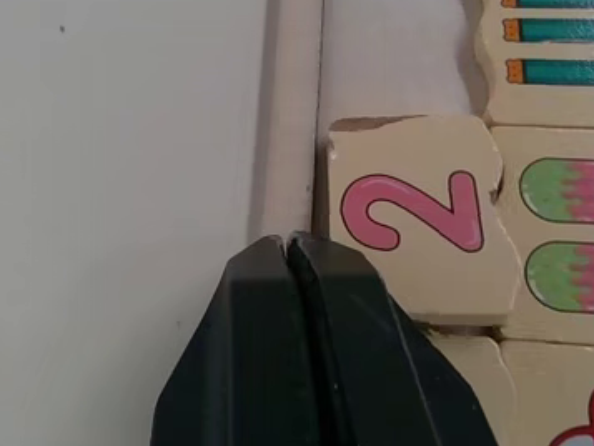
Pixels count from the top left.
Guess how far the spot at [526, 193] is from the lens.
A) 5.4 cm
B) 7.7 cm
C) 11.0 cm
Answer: C
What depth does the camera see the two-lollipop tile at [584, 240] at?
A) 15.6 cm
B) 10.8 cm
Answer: B
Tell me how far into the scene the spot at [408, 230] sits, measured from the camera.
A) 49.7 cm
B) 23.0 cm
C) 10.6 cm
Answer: C
